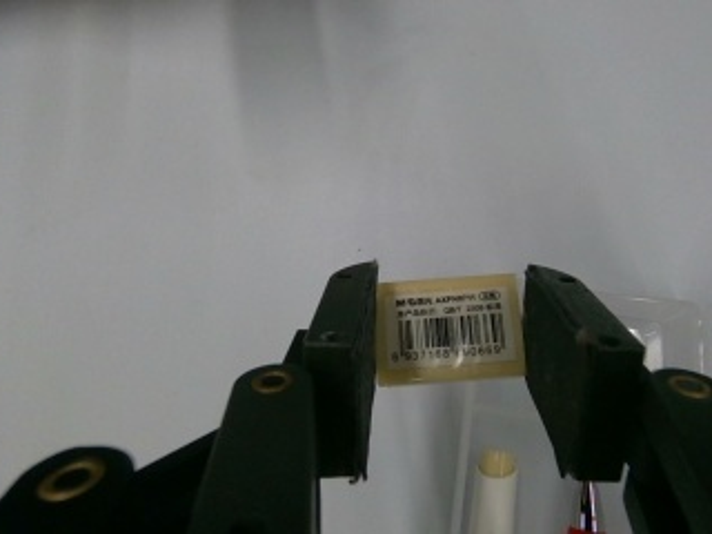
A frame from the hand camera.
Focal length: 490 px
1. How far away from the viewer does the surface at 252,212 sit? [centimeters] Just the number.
19.5
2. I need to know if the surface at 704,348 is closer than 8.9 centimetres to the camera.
No
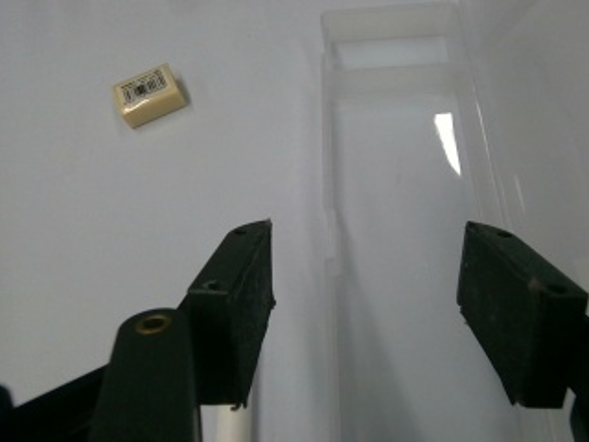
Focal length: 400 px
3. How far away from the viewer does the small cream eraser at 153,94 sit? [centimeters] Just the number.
21.5
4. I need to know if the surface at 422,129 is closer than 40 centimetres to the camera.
Yes
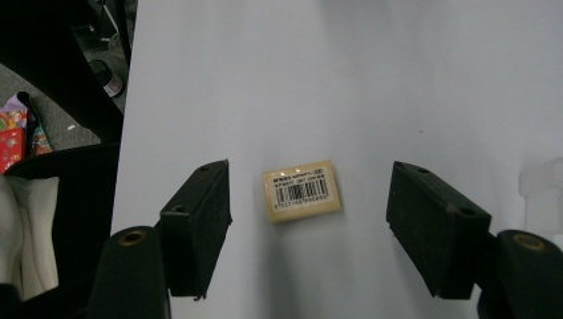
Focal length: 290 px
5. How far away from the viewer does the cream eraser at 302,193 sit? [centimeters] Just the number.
12.9
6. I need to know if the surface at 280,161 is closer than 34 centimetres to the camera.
Yes
